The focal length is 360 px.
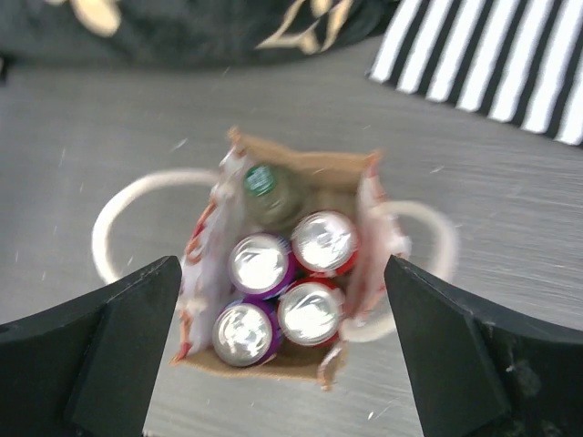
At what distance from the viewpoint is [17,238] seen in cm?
52.2

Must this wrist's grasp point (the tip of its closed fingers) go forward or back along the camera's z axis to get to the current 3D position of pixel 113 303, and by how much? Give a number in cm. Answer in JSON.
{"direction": "back", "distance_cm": 5.4}

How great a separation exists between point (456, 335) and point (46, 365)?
0.300 feet

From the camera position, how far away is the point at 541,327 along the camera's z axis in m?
0.076

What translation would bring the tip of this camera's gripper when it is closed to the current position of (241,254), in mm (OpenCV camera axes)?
(-40, 12, 190)

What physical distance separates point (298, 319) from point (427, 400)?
216 millimetres

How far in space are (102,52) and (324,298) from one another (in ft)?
1.272

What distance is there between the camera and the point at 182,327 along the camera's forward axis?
0.303 metres

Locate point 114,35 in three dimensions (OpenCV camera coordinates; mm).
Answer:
(-190, -207, 390)

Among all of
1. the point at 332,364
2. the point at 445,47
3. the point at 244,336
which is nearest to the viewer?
the point at 332,364

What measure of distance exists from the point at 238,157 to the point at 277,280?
11.9 cm

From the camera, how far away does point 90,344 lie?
85mm

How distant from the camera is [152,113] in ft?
1.696

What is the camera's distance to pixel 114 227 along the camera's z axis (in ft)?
1.631

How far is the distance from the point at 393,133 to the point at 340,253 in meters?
0.208

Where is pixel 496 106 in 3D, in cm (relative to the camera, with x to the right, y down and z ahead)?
(25.4, -14.1, 42.7)

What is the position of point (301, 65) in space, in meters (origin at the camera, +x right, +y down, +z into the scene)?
(0.021, -0.216, 0.489)

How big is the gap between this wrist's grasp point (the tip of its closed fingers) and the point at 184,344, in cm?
19.1

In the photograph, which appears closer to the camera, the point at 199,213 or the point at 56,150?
the point at 199,213

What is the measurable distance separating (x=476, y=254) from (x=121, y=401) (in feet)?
1.343

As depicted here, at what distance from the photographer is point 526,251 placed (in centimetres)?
40.2

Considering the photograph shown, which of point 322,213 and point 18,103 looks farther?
point 18,103

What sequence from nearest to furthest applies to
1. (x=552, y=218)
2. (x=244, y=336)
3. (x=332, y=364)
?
(x=332, y=364) → (x=244, y=336) → (x=552, y=218)

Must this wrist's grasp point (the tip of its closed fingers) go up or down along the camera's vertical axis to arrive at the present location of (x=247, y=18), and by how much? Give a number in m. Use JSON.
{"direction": "up", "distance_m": 0.231}

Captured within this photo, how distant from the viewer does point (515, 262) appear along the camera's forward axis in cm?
40.3

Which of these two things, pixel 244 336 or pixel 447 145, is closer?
pixel 244 336

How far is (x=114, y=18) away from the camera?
368mm
